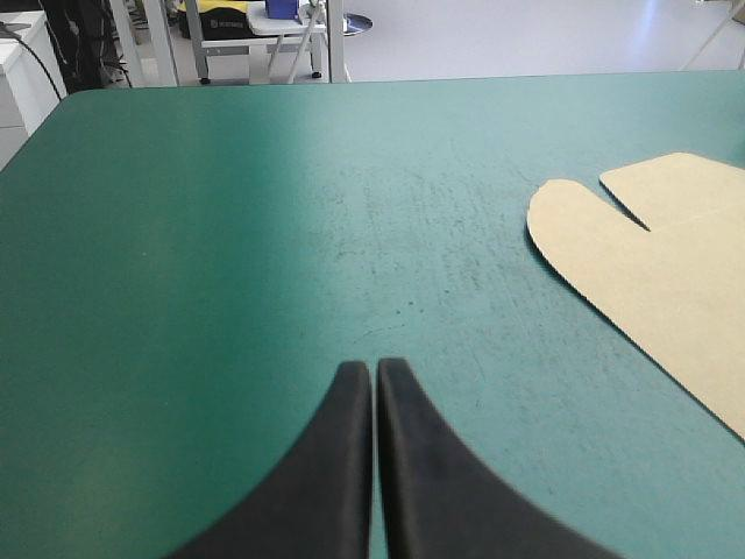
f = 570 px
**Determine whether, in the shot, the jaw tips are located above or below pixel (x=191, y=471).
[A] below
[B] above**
B

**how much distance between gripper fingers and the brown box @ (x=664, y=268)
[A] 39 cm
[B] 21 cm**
A

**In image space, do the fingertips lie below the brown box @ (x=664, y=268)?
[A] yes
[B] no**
A

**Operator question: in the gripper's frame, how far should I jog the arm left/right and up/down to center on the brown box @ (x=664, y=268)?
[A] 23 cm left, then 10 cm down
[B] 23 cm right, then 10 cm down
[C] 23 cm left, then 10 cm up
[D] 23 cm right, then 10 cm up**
B

